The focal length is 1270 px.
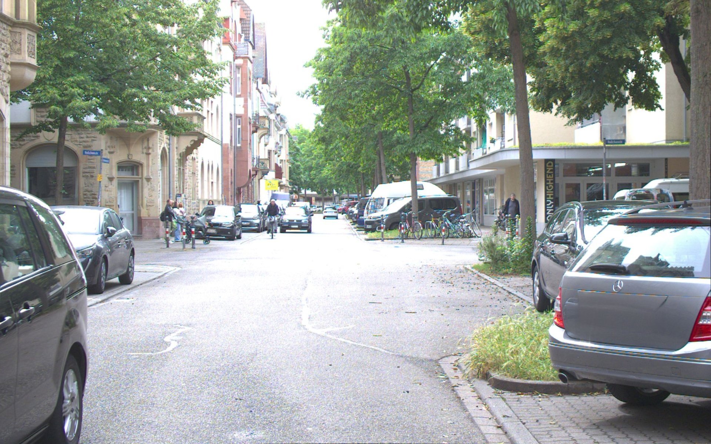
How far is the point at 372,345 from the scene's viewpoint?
13213 mm

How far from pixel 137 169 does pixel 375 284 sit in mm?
30721

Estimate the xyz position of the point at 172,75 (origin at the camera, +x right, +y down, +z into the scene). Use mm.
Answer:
(-5847, -4577, 41121)

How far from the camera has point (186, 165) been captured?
55.0m

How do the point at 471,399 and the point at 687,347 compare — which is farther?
the point at 471,399

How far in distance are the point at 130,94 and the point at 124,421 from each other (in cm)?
3440

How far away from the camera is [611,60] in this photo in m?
36.2

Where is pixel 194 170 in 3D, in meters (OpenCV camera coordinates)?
(-7.29, -2.16, 58.31)

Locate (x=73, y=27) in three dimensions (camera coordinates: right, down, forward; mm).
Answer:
(-8504, -5746, 38527)

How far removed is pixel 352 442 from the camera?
794 cm

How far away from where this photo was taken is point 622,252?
27.3 feet

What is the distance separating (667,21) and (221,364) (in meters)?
24.0

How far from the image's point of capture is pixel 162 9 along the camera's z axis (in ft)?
133

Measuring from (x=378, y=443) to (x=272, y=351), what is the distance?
4.87 m

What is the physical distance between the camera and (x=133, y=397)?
9.87 meters

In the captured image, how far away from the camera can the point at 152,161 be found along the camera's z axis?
51.0m

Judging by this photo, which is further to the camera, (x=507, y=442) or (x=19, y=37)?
(x=19, y=37)

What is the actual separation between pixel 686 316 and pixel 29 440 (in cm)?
382

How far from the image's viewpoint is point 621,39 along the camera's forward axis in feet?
110

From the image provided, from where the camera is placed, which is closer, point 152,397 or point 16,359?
point 16,359

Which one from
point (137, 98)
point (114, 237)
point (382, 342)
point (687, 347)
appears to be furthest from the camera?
point (137, 98)

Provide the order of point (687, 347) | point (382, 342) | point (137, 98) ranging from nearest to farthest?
point (687, 347) → point (382, 342) → point (137, 98)

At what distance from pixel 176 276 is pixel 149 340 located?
41.1 ft
